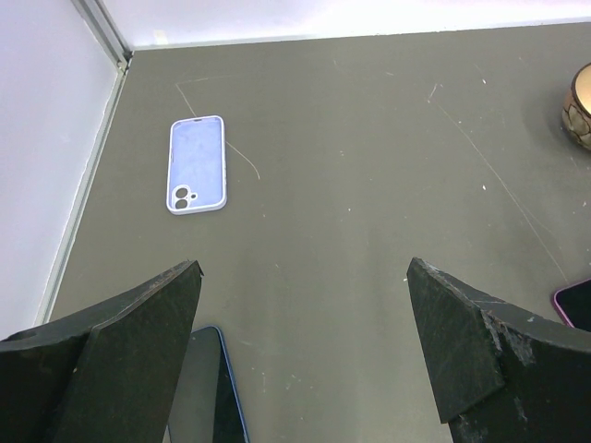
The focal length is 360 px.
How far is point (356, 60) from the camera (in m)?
0.565
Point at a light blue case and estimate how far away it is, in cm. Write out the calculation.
Pixel: (196, 165)
Opposite edges: (168, 165), (225, 165)
Apparent size = 225 − 168 = 57 px
Physical size ≈ 8.1 cm
Distance = focal length × physical size ÷ apparent size = 360 × 8.1 ÷ 57 = 51.2 cm
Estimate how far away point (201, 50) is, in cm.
60.6
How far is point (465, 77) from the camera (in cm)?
52.9
